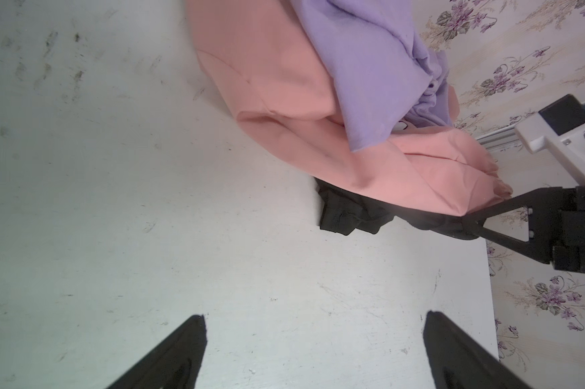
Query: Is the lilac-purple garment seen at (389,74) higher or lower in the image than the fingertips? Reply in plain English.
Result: The lilac-purple garment seen at (389,74) is higher in the image.
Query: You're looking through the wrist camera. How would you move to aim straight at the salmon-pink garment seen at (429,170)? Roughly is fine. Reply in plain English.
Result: 12 cm to the right and 1 cm up to line up with the salmon-pink garment seen at (429,170).
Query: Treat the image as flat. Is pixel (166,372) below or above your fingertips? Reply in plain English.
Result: Pixel (166,372) appears below the fingertips in the image.
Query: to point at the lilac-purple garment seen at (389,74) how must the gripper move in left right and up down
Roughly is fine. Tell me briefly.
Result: Translate 7 cm to the right and 9 cm up.
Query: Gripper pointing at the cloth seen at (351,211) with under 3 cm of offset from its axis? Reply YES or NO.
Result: NO
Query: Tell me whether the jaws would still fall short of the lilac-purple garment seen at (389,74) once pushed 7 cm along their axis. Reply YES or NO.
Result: YES
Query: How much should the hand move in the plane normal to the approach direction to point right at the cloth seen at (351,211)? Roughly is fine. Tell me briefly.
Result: Shift 5 cm to the right and 5 cm down.
